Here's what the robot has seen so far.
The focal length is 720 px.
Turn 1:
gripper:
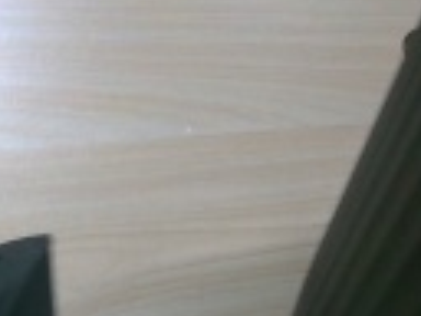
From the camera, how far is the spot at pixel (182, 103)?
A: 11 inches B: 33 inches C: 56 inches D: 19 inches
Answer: A
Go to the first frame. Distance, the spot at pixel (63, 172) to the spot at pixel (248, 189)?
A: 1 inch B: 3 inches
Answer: B
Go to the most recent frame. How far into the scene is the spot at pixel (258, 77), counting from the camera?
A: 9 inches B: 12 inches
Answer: B
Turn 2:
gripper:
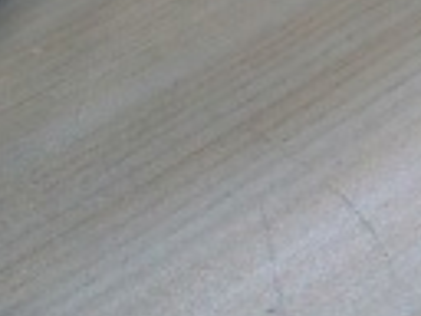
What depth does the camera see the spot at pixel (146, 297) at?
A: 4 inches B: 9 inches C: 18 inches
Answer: A
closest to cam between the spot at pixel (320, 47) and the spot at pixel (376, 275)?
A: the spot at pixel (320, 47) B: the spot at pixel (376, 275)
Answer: B
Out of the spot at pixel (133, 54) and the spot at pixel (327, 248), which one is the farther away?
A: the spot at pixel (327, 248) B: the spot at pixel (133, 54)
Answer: B
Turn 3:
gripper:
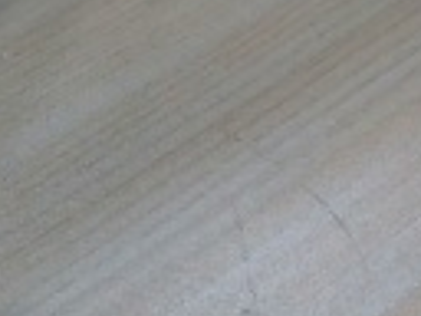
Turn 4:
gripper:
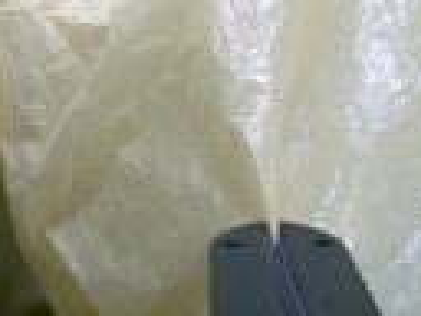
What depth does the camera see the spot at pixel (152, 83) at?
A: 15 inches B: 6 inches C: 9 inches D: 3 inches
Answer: B
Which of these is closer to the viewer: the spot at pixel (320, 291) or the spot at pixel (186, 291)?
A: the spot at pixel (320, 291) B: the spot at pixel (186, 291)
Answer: A
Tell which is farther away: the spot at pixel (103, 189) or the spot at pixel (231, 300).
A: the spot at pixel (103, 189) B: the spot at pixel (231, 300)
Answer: A
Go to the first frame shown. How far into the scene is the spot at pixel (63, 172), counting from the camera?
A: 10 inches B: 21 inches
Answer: A
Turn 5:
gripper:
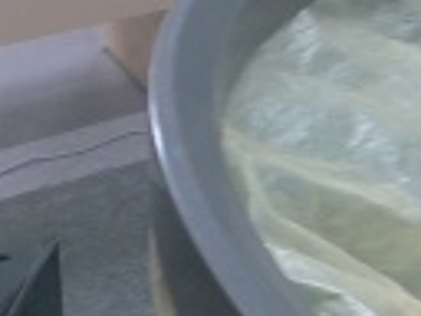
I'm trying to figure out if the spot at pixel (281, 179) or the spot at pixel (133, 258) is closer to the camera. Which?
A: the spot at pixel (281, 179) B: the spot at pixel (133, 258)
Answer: A
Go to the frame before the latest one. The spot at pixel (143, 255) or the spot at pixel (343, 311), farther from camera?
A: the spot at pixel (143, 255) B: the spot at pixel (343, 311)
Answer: A
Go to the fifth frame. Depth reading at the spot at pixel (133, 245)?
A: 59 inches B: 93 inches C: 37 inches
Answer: A
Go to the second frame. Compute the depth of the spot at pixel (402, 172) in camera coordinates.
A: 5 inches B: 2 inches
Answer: A
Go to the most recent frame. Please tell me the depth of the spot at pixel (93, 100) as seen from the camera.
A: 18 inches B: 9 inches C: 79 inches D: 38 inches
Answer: C
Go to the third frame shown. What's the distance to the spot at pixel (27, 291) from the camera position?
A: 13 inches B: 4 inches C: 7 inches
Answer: B
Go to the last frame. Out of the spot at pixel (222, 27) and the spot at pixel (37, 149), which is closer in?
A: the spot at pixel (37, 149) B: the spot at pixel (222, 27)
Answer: B
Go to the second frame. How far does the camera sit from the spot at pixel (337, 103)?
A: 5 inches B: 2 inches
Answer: A
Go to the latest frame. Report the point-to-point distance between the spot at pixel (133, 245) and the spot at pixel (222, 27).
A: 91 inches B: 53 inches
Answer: B
